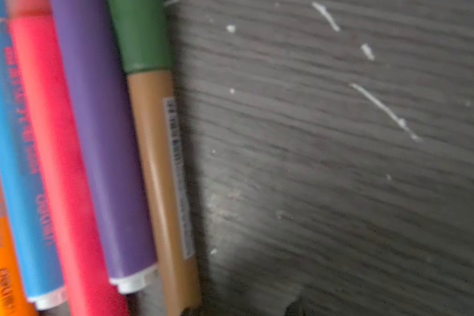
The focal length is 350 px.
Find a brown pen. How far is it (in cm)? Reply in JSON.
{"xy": [164, 178], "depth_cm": 9.6}
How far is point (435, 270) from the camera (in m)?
0.088
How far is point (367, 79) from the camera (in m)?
0.088
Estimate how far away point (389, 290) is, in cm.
9.2
